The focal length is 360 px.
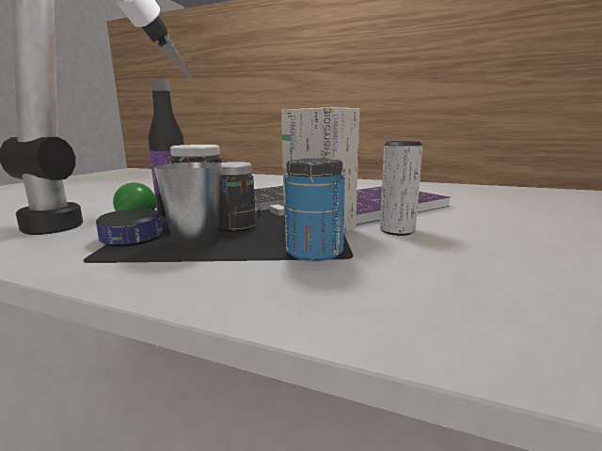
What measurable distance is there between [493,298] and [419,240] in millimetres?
178

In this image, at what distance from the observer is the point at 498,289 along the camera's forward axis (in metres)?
0.35

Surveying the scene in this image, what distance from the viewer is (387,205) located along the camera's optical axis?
52.4 centimetres

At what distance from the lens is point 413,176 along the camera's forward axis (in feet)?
1.65

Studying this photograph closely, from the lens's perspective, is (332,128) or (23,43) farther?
(23,43)

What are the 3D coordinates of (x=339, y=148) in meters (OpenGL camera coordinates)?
(0.052, 0.105, -0.492)

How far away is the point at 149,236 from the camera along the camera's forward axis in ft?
1.63

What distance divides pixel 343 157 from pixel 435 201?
0.869 feet

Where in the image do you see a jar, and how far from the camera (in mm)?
(314, 209), 404 mm

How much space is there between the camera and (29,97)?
1.724 ft

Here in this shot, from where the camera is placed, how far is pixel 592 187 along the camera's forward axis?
86.2 centimetres

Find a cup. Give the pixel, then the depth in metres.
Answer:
(191,202), 0.449 metres

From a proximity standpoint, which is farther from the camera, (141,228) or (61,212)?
(61,212)

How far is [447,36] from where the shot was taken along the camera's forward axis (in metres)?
0.90

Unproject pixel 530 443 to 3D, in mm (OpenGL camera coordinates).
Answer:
(133, -127, -210)

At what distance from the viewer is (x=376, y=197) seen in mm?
699

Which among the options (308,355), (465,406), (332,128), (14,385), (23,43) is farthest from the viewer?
(14,385)

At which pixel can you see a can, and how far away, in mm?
[400, 187], 506 mm

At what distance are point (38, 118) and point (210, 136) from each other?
2.371 ft

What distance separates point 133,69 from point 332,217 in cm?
121.4
